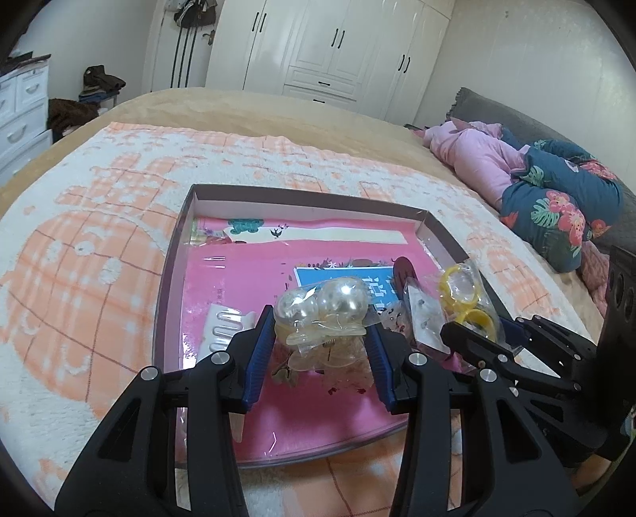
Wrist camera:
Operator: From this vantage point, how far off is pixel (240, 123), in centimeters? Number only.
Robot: 54.7
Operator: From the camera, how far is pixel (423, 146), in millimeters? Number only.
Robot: 1254
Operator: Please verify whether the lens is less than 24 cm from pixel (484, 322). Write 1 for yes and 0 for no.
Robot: 1
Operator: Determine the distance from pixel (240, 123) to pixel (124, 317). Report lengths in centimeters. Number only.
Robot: 56.7
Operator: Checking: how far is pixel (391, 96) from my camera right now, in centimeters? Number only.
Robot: 227.5
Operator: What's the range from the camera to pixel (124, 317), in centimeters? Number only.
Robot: 13.1
